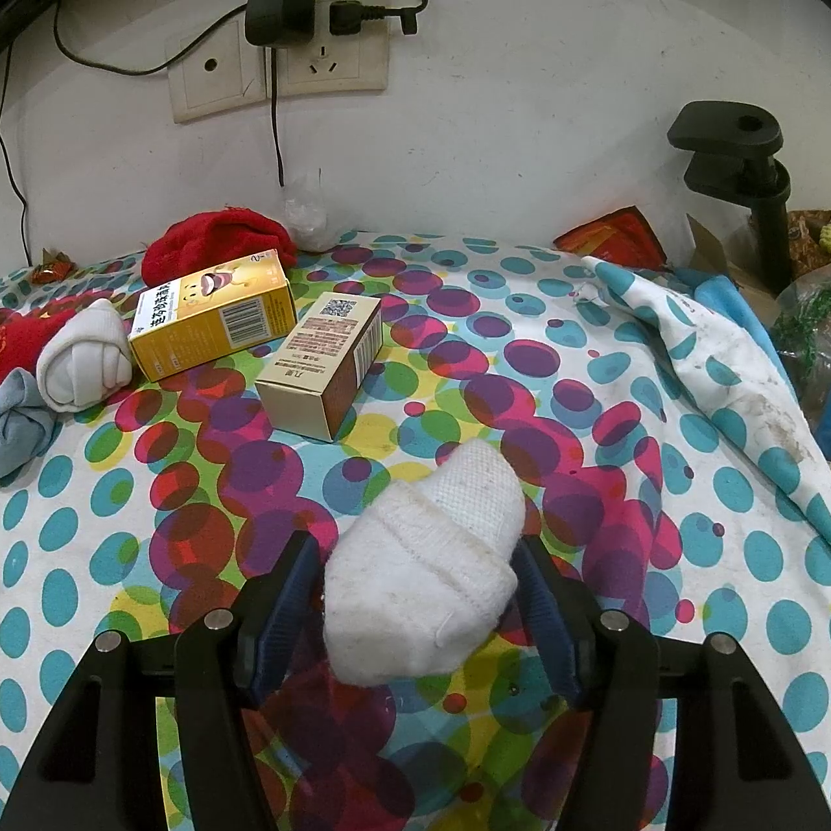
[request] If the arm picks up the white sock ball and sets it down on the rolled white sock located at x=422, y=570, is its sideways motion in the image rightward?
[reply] yes
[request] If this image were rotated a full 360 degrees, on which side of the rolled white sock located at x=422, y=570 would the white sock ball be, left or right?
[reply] left
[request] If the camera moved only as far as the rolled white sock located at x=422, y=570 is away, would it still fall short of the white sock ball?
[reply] yes
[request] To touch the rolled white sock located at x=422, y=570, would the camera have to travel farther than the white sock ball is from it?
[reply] no
